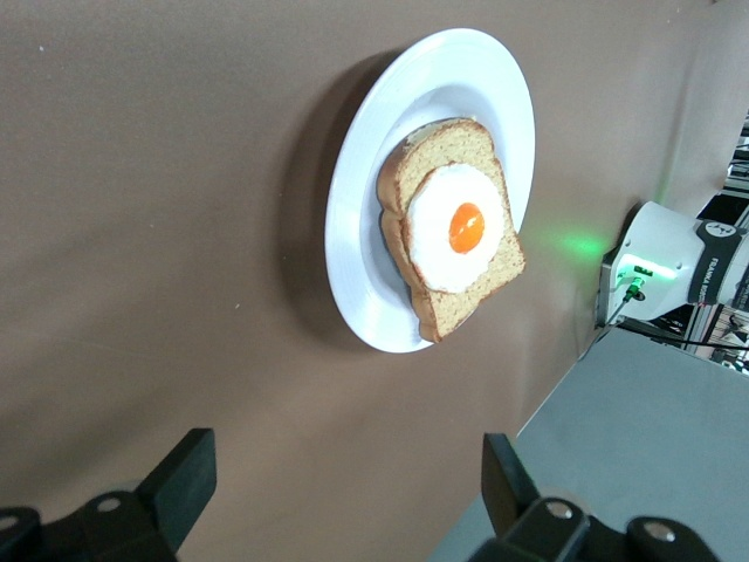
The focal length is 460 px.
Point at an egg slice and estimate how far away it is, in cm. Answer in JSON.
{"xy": [457, 217], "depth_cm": 30.7}
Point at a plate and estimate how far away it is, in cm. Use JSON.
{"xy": [459, 73], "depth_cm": 27.8}
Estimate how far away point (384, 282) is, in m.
0.32
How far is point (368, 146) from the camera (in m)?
0.25
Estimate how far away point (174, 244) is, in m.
0.22
